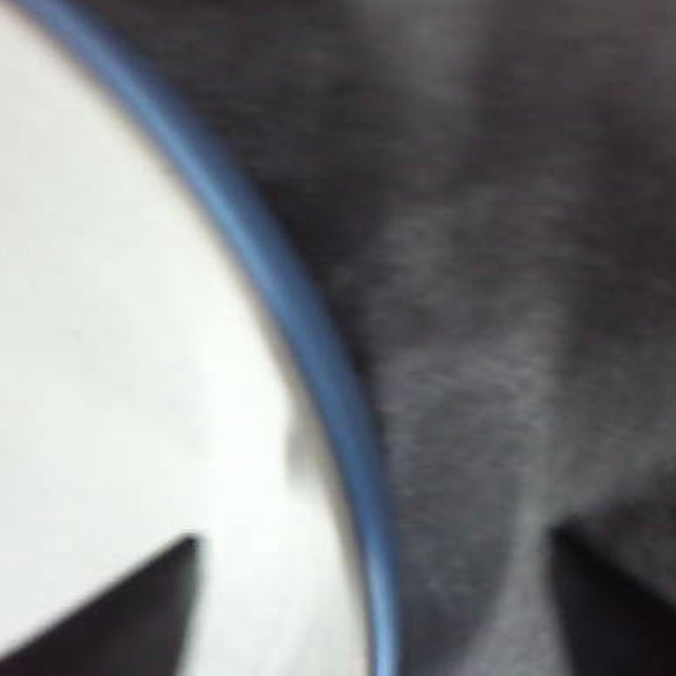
### Give me the in-plane correction for aiming the gripper at the white plate located at x=18, y=339.
left by 7.1 centimetres; up by 2.2 centimetres

### How far forward of the tool tip is the white plate located at x=18, y=339, along the tool axis?
4.2 centimetres

